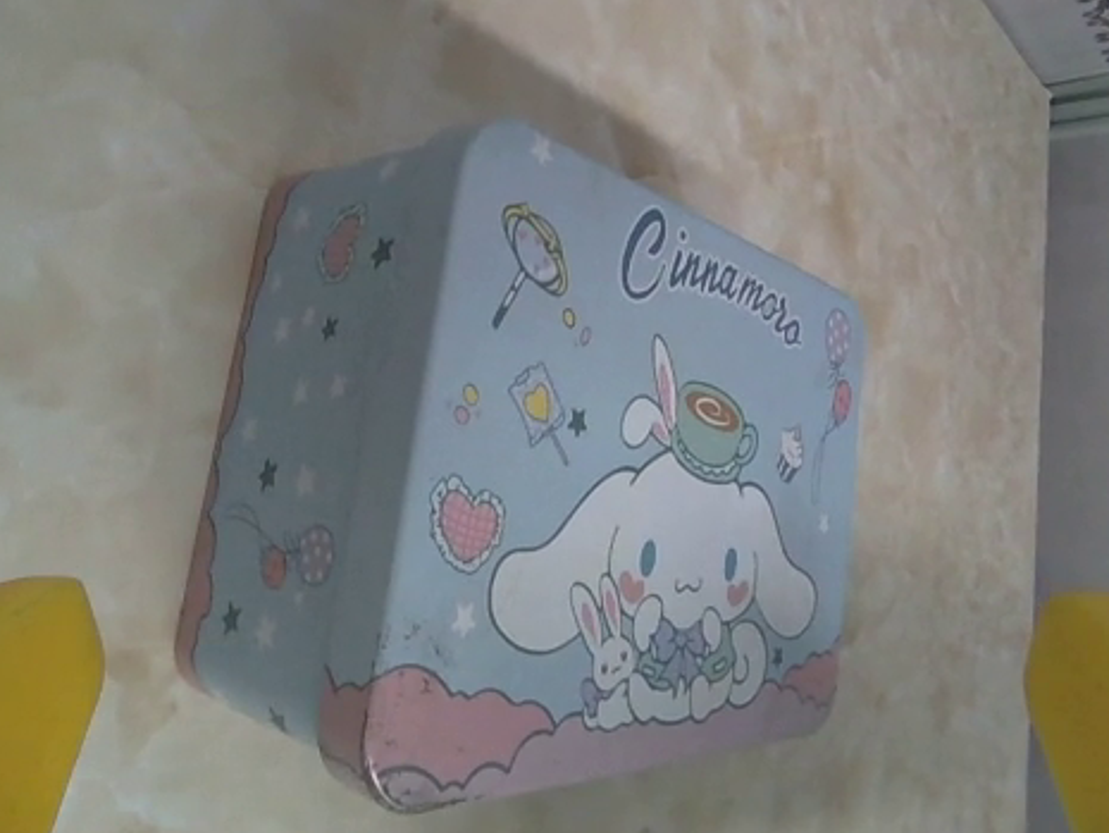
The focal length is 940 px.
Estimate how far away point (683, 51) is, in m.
0.367
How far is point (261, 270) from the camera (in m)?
0.222
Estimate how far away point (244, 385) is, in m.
0.214
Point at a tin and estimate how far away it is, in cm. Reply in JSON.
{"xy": [549, 426], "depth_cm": 19.0}
